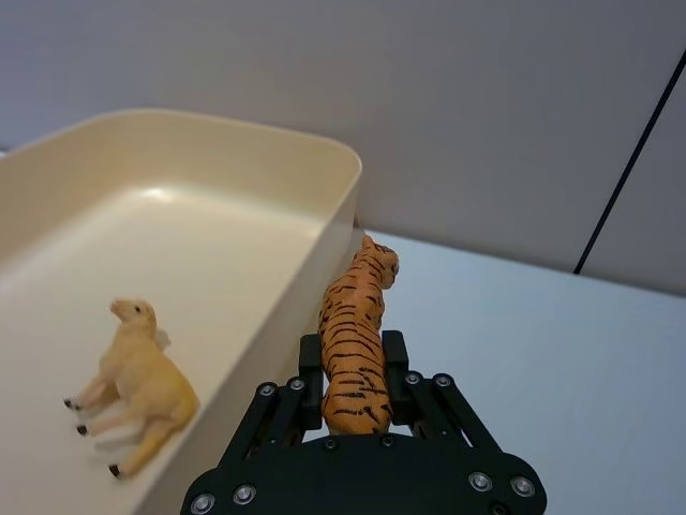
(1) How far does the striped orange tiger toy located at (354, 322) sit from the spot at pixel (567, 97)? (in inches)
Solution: approximately 8.9 inches
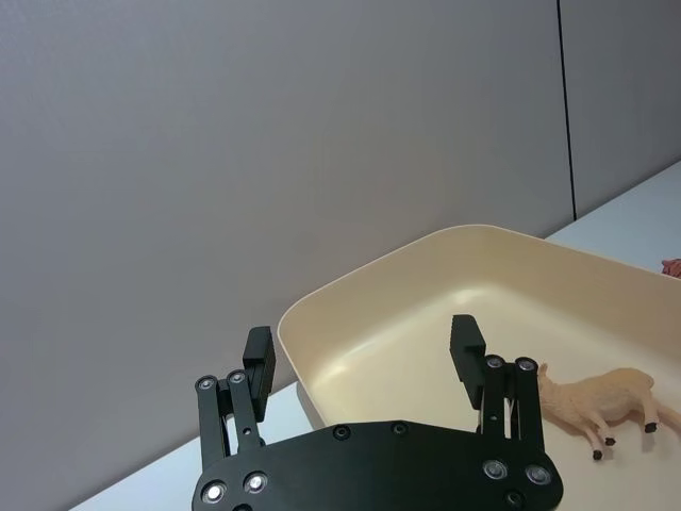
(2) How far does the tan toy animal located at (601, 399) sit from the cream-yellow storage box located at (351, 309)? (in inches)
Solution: approximately 8.8 inches
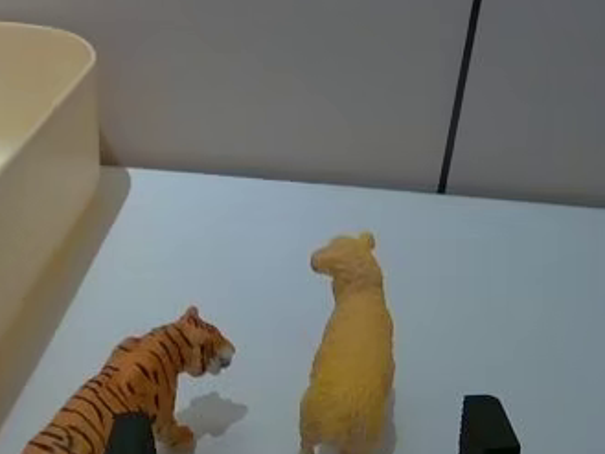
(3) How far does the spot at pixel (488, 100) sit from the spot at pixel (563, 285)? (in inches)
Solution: approximately 4.2 inches
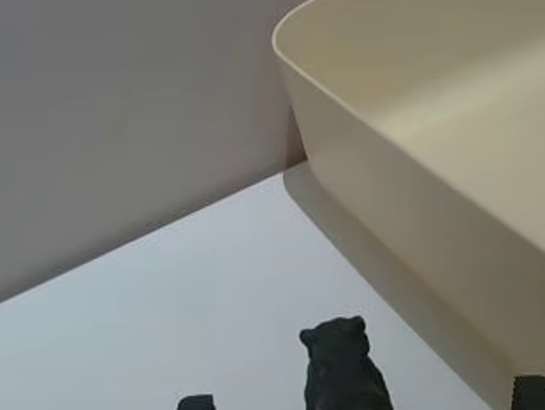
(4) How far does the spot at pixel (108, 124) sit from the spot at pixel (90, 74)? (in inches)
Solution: approximately 0.9 inches
